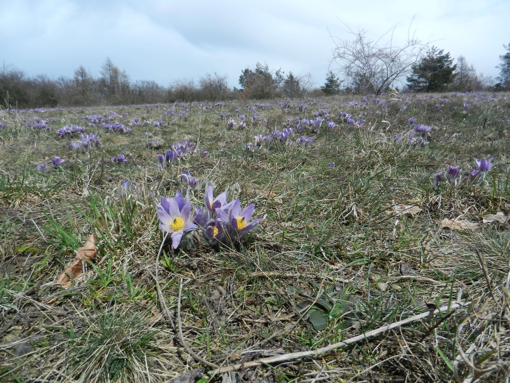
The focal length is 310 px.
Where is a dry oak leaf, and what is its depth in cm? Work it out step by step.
Position in the image: (78, 262)
Edges: (62, 286), (95, 237)
Size in the image = √((95 - 62)² + (286 - 237)²) = 59 px
Actual size ≈ 7.2 cm
Depth = focal length × actual size / size in the image = 310 × 7.2 / 59 = 37.8 cm
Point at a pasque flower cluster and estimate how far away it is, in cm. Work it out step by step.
Position in the image: (205, 218)
Edges: (157, 214), (258, 222)
Size in the image = √((258 - 157)² + (222 - 214)²) = 101 px
Actual size ≈ 13.5 cm
Depth = focal length × actual size / size in the image = 310 × 13.5 / 101 = 41.4 cm
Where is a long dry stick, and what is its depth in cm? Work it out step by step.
Position in the image: (335, 345)
Edges: (211, 374), (462, 304)
Size in the image = √((462 - 211)² + (374 - 304)²) = 261 px
Actual size ≈ 24.9 cm
Depth = focal length × actual size / size in the image = 310 × 24.9 / 261 = 29.6 cm
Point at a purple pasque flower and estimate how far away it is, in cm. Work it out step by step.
Position in the image: (175, 217)
Edges: (177, 190), (178, 246)
Size in the image = √((178 - 177)² + (246 - 190)²) = 56 px
Actual size ≈ 7.3 cm
Depth = focal length × actual size / size in the image = 310 × 7.3 / 56 = 40.4 cm
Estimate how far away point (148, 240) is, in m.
0.411
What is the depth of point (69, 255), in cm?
38.7
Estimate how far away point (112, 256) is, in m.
0.388
